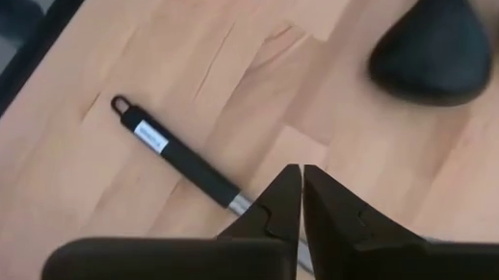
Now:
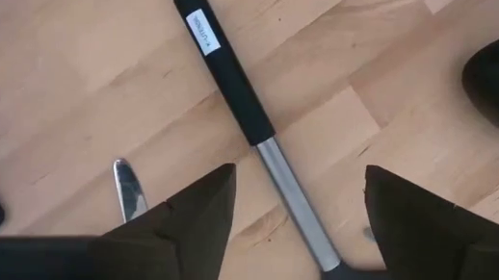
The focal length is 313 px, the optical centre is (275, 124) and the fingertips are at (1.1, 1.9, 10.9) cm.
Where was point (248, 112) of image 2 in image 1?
[211, 183]
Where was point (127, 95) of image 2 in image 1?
[113, 210]
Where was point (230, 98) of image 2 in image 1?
[193, 178]
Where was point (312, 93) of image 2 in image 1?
[259, 144]
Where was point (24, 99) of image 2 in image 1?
[32, 250]
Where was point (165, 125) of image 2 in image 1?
[152, 221]
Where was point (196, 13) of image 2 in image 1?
[141, 124]
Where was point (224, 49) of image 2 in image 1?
[172, 142]
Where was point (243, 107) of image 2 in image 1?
[205, 180]
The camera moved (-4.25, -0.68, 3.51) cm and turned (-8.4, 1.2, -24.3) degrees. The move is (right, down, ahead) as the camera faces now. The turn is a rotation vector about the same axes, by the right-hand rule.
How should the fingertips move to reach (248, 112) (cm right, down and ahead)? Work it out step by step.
Same point in image 1: (211, 183)
Lens distortion: small
Corrected for the turn = (211, 183) rotated by (8.4, -1.2, 24.3) degrees = (196, 105)
Parallax in x = 196 − 248 = -52 px
Pixels from centre = 196 − 275 = -79 px
Depth = (focal length × move right − pixels from centre × move ahead) ÷ parallax = (313 × (-4.25) − (-79) × 3.51) ÷ (-52) = (-1330.25 − (-277.29)) ÷ (-52) = -1052.96 ÷ (-52) = 20.2 cm
Right of the camera = (x − centre x) × depth ÷ focal length = (248 − 275) × 20.2 ÷ 313 = -1.7 cm
Down from the camera = (y − centre y) × depth ÷ focal length = (112 − 124) × 20.2 ÷ 313 = -0.8 cm
Offset = (right, down, depth) − fingertips = (-1.7, -0.8, 20.2) − (1.1, 1.9, 10.9) = (-2.8, -2.7, 9.3) cm
Between the fingers? no
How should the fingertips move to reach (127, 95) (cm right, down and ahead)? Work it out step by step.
Same point in image 1: (113, 210)
Lens distortion: small
Corrected for the turn = (113, 210) rotated by (8.4, -1.2, 24.3) degrees = (95, 90)
Parallax in x = 95 − 127 = -32 px
Pixels from centre = 95 − 275 = -180 px
Depth = (focal length × move right − pixels from centre × move ahead) ÷ parallax = (313 × (-4.25) − (-180) × 3.51) ÷ (-32) = (-1330.25 − (-631.8)) ÷ (-32) = -698.45 ÷ (-32) = 21.8 cm
Right of the camera = (x − centre x) × depth ÷ focal length = (127 − 275) × 21.8 ÷ 313 = -10.3 cm
Down from the camera = (y − centre y) × depth ÷ focal length = (95 − 124) × 21.8 ÷ 313 = -2.0 cm
Offset = (right, down, depth) − fingertips = (-10.3, -2.0, 21.8) − (1.1, 1.9, 10.9) = (-11.4, -3.9, 10.9) cm
Between the fingers? no
